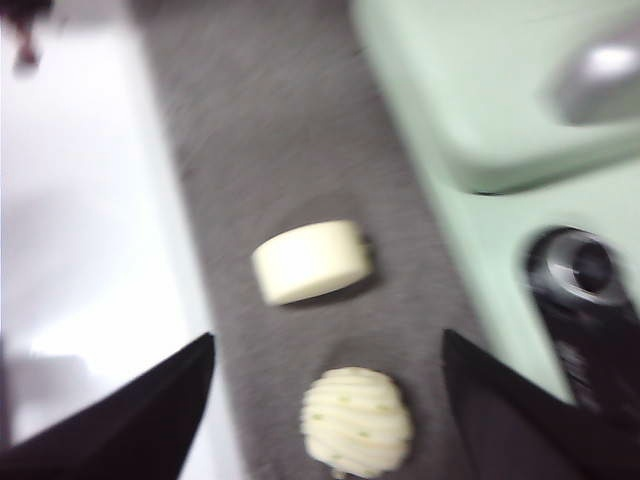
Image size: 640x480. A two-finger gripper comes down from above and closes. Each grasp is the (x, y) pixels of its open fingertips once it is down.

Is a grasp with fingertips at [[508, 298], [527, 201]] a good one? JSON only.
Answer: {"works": false, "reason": "slips"}

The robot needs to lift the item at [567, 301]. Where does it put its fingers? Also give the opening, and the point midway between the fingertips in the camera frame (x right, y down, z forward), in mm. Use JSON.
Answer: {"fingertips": [[532, 311], [594, 229]], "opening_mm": 55, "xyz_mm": [115, 15, 221]}

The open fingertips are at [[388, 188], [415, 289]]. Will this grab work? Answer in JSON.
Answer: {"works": false, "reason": "misses"}

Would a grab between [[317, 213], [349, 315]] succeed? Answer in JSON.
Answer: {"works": true}

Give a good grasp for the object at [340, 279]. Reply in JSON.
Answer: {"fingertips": [[299, 225], [327, 314]]}

